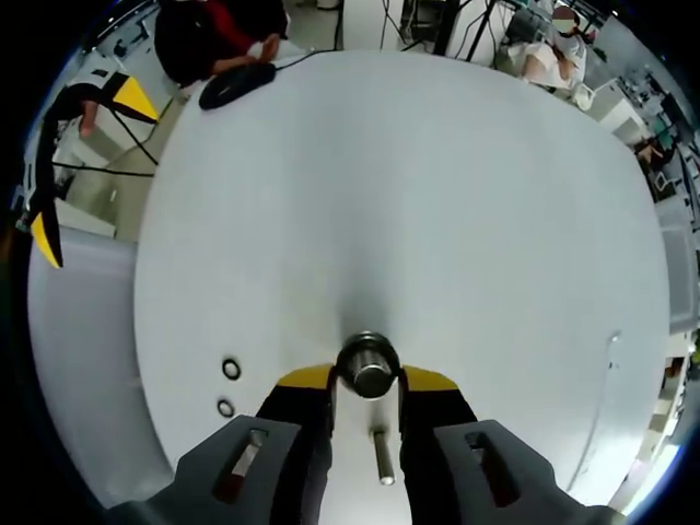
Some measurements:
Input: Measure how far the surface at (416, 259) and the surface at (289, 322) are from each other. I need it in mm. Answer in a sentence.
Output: That's roughly 107 millimetres.
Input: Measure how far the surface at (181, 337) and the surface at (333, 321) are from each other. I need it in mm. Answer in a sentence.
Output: That's roughly 148 millimetres.
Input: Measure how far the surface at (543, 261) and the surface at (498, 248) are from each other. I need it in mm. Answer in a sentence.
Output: That's roughly 59 millimetres.
